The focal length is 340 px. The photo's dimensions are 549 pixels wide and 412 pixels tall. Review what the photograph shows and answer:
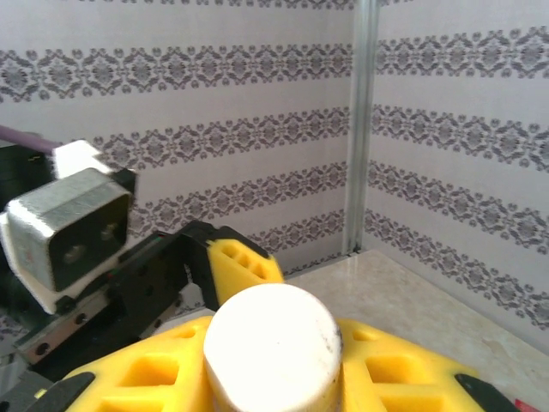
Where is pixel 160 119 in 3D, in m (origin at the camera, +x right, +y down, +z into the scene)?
(-0.205, -0.162, 0.605)

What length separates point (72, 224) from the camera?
130 mm

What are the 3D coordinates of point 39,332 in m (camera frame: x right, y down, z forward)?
(-0.112, 0.059, 0.159)

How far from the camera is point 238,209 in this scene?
75.0 centimetres

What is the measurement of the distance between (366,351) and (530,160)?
2.017ft

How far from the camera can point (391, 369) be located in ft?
0.22

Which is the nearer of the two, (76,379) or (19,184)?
(76,379)

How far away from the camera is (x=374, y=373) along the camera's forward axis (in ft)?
0.21

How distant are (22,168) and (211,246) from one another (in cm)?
11.7

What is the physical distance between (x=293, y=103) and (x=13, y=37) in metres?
0.48

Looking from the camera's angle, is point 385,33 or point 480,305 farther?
point 385,33

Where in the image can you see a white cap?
[270, 344]

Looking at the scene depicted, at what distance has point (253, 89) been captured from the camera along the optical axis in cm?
67.0

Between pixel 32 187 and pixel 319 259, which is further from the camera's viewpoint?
pixel 319 259

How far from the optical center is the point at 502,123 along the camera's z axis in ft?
1.83

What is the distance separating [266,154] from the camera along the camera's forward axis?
2.416 feet

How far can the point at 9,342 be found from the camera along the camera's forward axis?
23.66 inches

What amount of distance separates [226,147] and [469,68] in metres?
0.47
